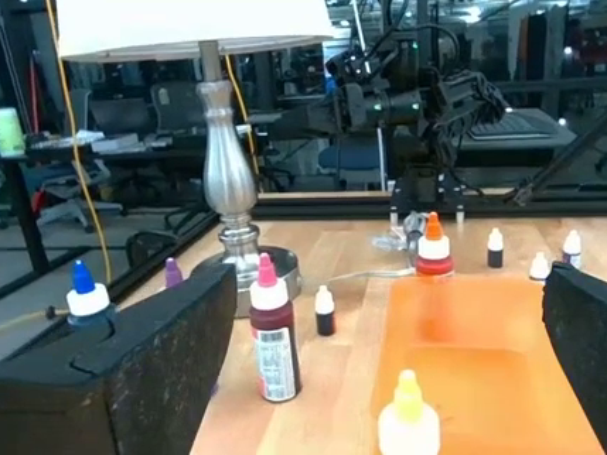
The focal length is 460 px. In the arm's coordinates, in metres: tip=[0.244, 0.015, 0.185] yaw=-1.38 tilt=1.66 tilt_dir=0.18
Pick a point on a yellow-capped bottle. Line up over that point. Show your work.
Yellow-capped bottle: pixel (408, 418)
Going straight down, the gripper lands: below the picture
Error right in the picture ≈ 0.011 m
Error up in the picture ≈ 0.069 m
Picture right, in the arm's axes = (cos(yaw), sin(yaw)) = (cos(-1.38), sin(-1.38)) = (0.190, -0.982)
Picture up, in the arm's axes = (-sin(yaw), cos(yaw)) = (0.982, 0.190)
Move = error right × picture right + error up × picture up = 0.011 × (0.190, -0.982) + 0.069 × (0.982, 0.190) = (0.070, 0.002) m
New position = tip + move = (0.244, 0.015) + (0.070, 0.002) = (0.314, 0.017) m
Length of the move = √(0.070² + 0.002²) = 0.070 m
Lined up before moving (within 0.02 m)? 0.070 ≥ 0.02, so no
